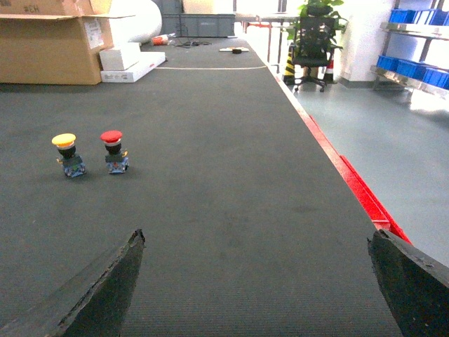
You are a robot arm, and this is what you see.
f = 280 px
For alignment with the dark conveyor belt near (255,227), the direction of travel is right.
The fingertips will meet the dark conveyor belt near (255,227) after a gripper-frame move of 26 mm right, 215 mm down and 253 mm forward.
